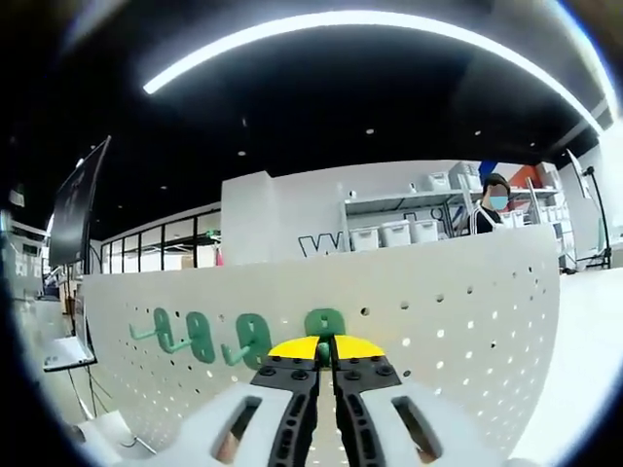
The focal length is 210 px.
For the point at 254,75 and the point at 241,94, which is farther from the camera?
the point at 241,94

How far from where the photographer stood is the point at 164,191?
270.6cm

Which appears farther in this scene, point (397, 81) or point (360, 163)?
point (360, 163)

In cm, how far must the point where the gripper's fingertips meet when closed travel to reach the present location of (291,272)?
4.6

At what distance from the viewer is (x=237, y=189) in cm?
274.8

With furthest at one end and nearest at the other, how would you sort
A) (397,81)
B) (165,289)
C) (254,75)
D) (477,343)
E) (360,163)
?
(360,163)
(397,81)
(254,75)
(165,289)
(477,343)

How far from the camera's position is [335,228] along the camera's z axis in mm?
2652

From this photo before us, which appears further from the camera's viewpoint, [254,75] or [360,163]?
[360,163]

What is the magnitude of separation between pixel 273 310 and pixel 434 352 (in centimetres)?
11.6

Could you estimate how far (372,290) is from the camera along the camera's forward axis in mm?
124

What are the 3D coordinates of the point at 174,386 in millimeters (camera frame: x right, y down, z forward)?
(-151, 151, 127)

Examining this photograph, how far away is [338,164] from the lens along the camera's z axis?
2.881 metres

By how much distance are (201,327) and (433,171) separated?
325.2cm

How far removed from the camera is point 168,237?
3.420m

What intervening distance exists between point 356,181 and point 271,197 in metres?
1.204

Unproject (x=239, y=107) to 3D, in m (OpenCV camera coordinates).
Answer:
(-0.884, -1.415, 1.749)

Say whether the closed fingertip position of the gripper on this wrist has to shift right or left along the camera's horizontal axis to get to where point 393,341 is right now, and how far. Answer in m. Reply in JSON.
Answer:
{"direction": "right", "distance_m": 0.035}

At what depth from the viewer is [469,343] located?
4.30 inches

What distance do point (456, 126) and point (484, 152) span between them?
1028mm

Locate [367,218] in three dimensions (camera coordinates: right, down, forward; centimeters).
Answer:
(57.2, -26.7, 257.2)

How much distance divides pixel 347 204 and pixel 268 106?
1394mm

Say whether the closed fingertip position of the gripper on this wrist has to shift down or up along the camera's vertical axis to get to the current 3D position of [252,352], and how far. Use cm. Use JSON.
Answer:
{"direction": "down", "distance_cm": 2.6}

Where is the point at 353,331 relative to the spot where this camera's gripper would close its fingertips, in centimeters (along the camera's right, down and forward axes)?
(0.9, 0.3, -0.6)

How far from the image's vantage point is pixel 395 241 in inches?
78.29

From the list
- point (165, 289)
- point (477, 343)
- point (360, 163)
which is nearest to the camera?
point (477, 343)

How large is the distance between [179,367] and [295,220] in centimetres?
263.3

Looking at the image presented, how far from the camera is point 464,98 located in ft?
5.265
